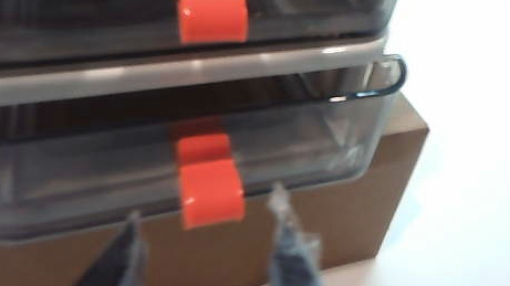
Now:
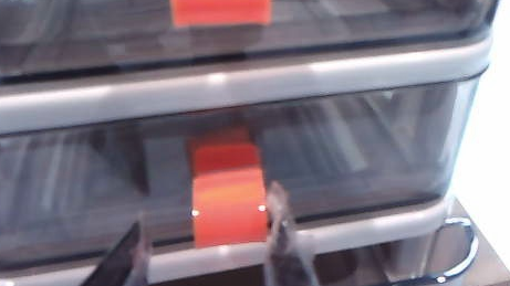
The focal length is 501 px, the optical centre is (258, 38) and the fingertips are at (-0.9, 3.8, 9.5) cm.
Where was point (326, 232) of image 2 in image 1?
[283, 56]
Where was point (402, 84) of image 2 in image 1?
out of view
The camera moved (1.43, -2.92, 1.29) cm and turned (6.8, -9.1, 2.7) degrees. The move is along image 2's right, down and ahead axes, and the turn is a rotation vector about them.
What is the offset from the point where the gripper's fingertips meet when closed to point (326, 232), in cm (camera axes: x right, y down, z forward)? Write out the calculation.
Same point in image 1: (283, 56)
Lens distortion: small
With the camera's turn undone = (283, 56) rotated by (-6.8, 9.1, -2.7) degrees = (367, 114)
Disparity in y = 114 − 232 = -118 px
Pixels from centre = 114 − 38 = 76 px
Depth = (focal length × move down − pixels from centre × move ahead) ÷ disparity = (501 × (-2.92) − 76 × 1.29) ÷ (-118) = (-1462.92 − 98.04) ÷ (-118) = -1560.96 ÷ (-118) = 13.2 cm
Right of the camera = (x − centre x) × depth ÷ focal length = (326 − 258) × 13.2 ÷ 501 = 1.8 cm
Down from the camera = (y − centre y) × depth ÷ focal length = (232 − 38) × 13.2 ÷ 501 = 5.1 cm
Offset = (right, down, depth) − fingertips = (1.8, 5.1, 13.2) − (-0.9, 3.8, 9.5) = (2.7, 1.3, 3.7) cm
Between the fingers? no
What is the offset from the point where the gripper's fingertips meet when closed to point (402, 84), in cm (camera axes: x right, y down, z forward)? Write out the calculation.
Same point in image 1: out of view, so can't triangulate
Depth ≈ 11.4 cm
Right of the camera = (x − centre x) × depth ÷ focal length = (402 − 258) × 11.4 ÷ 501 = 3.3 cm
Down from the camera = (y − centre y) × depth ÷ focal length = (84 − 38) × 11.4 ÷ 501 = 1.0 cm
Offset = (right, down, depth) − fingertips = (3.3, 1.0, 11.4) − (-0.9, 3.8, 9.5) = (4.2, -2.8, 1.9) cm
Between the fingers? no
